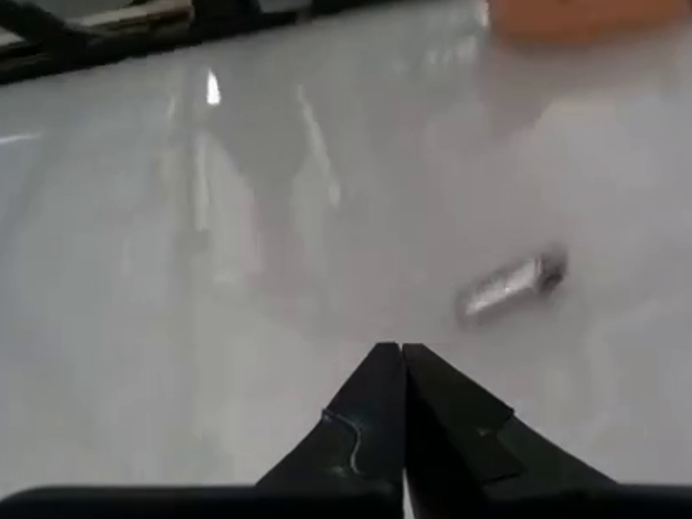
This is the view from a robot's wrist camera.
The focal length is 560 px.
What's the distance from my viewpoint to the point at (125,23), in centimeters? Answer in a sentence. Measured from the camera, the point at (125,23) is 54.2 centimeters away.
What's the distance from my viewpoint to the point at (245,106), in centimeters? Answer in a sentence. Measured from the camera, the point at (245,106) is 41.2 centimeters away.
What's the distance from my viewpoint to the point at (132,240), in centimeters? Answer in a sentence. Measured from the camera, the point at (132,240) is 30.7 centimeters away.
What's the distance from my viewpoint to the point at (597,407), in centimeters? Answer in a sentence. Measured from the camera, the point at (597,407) is 19.4 centimeters away.
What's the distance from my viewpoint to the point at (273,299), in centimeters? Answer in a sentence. Measured from the camera, the point at (273,299) is 25.7 centimeters away.
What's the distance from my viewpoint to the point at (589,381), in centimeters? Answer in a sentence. Measured from the camera, the point at (589,381) is 20.2 centimeters away.
